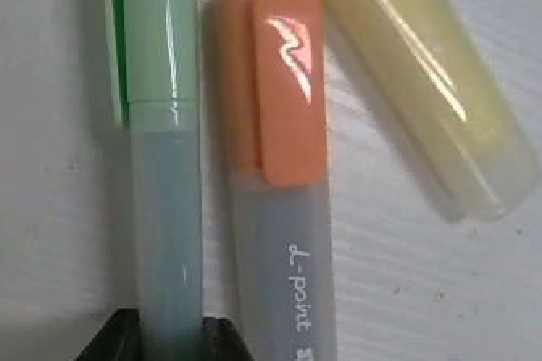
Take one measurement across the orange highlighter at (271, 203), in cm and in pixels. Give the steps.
Physical size: about 2.3 cm
Opposite edges: (233, 206), (328, 200)
Size in pixels = sqrt((328 - 233)^2 + (206 - 200)^2) = 95 px
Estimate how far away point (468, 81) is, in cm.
15.4
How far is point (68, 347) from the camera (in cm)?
15.0
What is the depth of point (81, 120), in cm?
14.2
